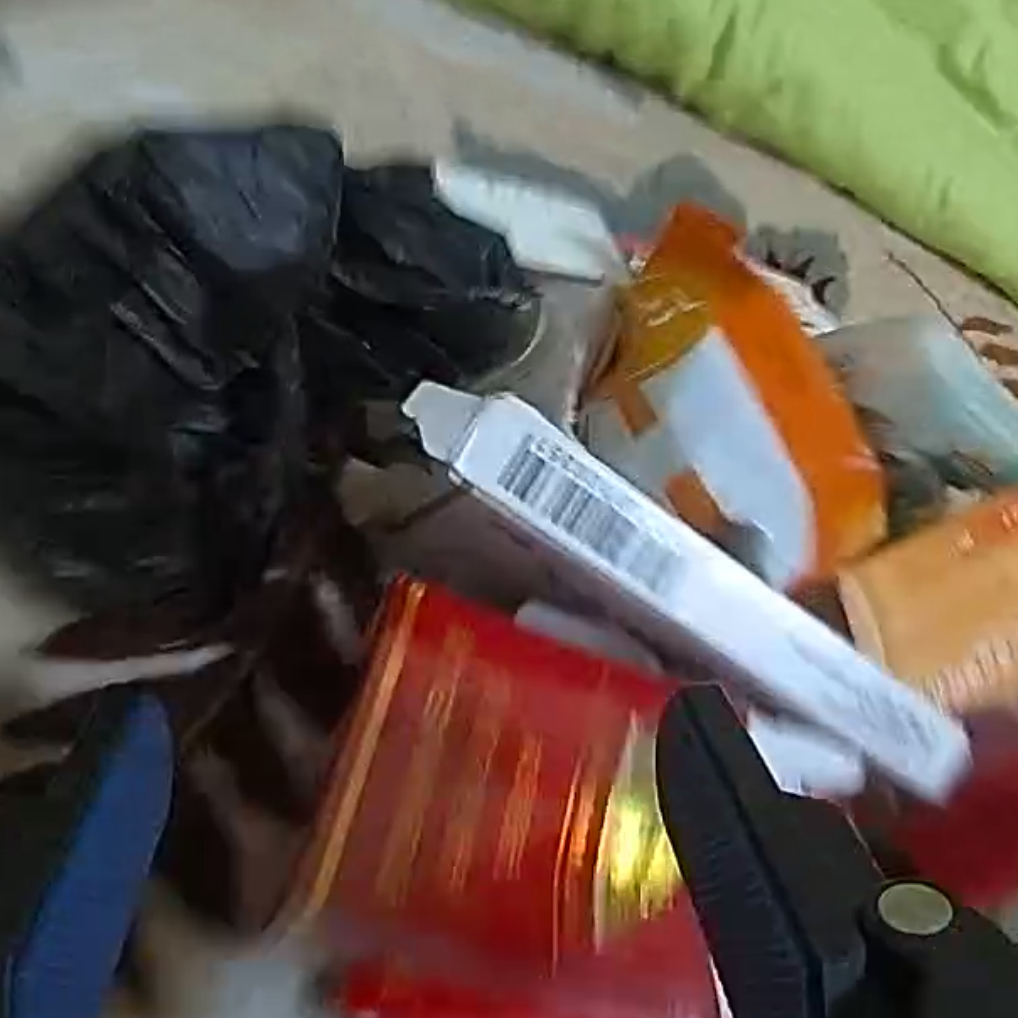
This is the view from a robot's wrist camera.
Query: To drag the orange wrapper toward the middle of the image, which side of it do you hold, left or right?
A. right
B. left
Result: B.
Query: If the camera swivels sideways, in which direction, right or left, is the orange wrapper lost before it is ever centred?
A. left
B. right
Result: A.
